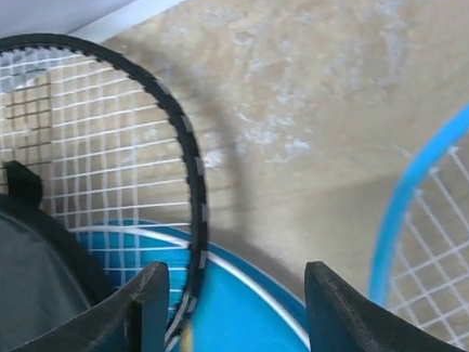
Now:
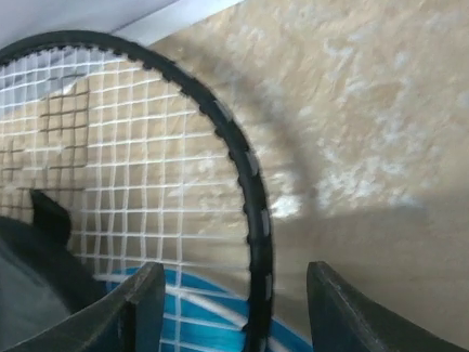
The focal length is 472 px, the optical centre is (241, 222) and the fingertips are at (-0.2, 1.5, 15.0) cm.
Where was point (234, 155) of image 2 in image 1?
[173, 120]
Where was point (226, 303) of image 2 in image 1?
[175, 233]
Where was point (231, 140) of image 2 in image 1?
[170, 109]
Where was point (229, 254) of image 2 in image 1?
[174, 194]
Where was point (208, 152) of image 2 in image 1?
[153, 120]
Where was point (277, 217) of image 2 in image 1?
[209, 166]
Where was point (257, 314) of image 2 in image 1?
[197, 234]
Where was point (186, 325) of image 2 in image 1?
[144, 253]
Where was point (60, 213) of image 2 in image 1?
[34, 179]
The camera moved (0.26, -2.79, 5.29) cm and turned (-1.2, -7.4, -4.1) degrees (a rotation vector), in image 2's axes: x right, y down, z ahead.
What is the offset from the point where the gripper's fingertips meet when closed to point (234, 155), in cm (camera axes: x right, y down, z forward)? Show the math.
Match in image 1: (173, 120)
Lens distortion: small
Corrected for the turn = (173, 120) rotated by (1.2, 7.4, 4.1) degrees = (242, 108)
Parallax in y = 108 - 155 = -47 px
Pixels from centre = 108 - 222 = -114 px
Depth = (focal length * move down - pixels from centre * move ahead) / parallax = (472 * (-2.79) - (-114) * 5.29) / (-47) = (-1316.88 - (-603.06)) / (-47) = -713.82 / (-47) = 15.2 cm
Right of the camera = (x - centre x) * depth / focal length = (234 - 241) * 15.2 / 472 = -0.2 cm
Down from the camera = (y - centre y) * depth / focal length = (155 - 222) * 15.2 / 472 = -2.2 cm
Offset = (right, down, depth) - fingertips = (-0.2, -2.2, 15.2) - (-0.2, 1.5, 15.0) = (0.0, -3.7, 0.2) cm
Would closing now pinch that exact spot? no
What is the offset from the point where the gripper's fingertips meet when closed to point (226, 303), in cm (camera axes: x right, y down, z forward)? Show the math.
Match in image 1: (175, 233)
Lens distortion: small
Corrected for the turn = (175, 233) rotated by (1.2, 7.4, 4.1) degrees = (236, 221)
Parallax in y = 221 - 303 = -82 px
Pixels from centre = 221 - 222 = -1 px
Depth = (focal length * move down - pixels from centre * move ahead) / parallax = (472 * (-2.79) - (-1) * 5.29) / (-82) = (-1316.88 - (-5.29)) / (-82) = -1311.59 / (-82) = 16.0 cm
Right of the camera = (x - centre x) * depth / focal length = (226 - 241) * 16.0 / 472 = -0.5 cm
Down from the camera = (y - centre y) * depth / focal length = (303 - 222) * 16.0 / 472 = 2.7 cm
Offset = (right, down, depth) - fingertips = (-0.5, 2.7, 16.0) - (-0.2, 1.5, 15.0) = (-0.3, 1.2, 1.0) cm
Would closing now pinch that exact spot? maybe
